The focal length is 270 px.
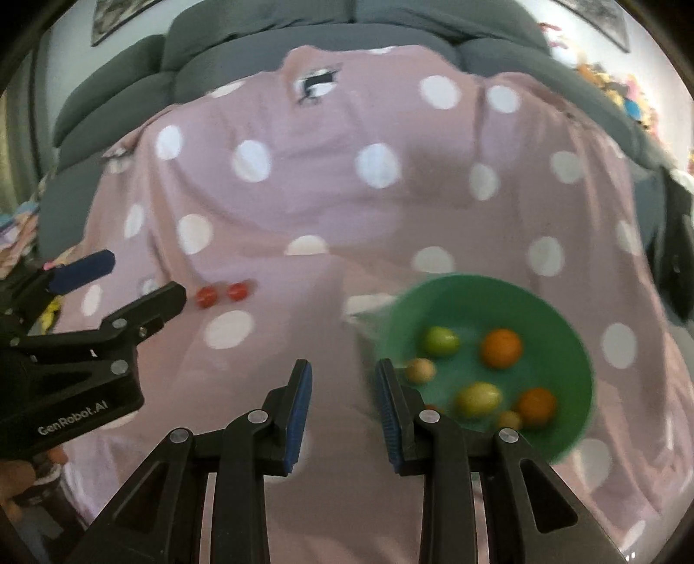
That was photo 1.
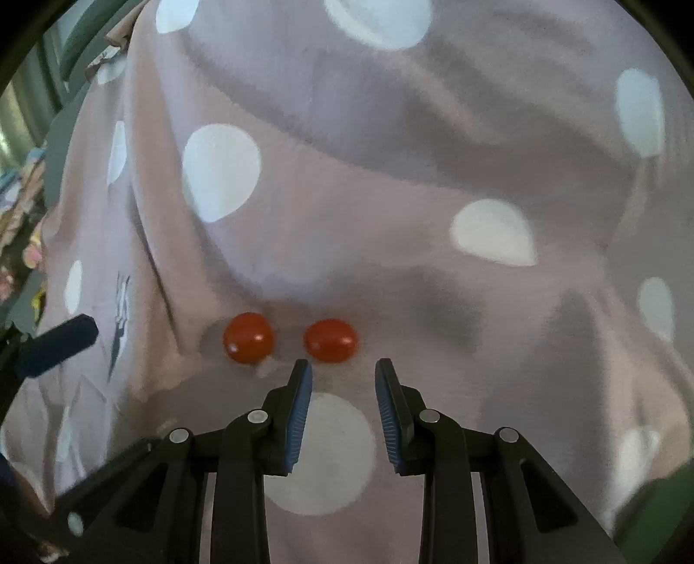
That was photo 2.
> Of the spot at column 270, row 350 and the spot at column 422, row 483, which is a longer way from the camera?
In terms of distance to the camera, between the spot at column 270, row 350 and the spot at column 422, row 483 the larger belongs to the spot at column 270, row 350.
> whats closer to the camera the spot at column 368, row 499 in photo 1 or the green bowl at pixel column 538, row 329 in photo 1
When the spot at column 368, row 499 in photo 1 and the green bowl at pixel column 538, row 329 in photo 1 are compared by distance to the camera, the closer is the spot at column 368, row 499 in photo 1.
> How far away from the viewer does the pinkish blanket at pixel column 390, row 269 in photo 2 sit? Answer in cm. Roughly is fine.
The pinkish blanket at pixel column 390, row 269 in photo 2 has a depth from the camera of 14 cm.
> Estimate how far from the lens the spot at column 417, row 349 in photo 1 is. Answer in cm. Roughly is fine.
From the lens, the spot at column 417, row 349 in photo 1 is about 27 cm away.
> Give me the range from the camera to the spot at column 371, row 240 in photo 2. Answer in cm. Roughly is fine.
The spot at column 371, row 240 in photo 2 has a depth from the camera of 15 cm.
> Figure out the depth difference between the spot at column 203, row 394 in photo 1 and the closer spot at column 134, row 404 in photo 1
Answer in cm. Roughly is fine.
How much farther the spot at column 203, row 394 in photo 1 is than the spot at column 134, row 404 in photo 1 from the camera: 18 cm.
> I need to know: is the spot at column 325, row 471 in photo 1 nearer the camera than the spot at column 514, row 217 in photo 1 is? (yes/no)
yes
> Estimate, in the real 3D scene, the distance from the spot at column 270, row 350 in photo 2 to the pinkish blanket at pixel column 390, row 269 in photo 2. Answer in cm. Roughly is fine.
From the spot at column 270, row 350 in photo 2 to the pinkish blanket at pixel column 390, row 269 in photo 2 it is 8 cm.
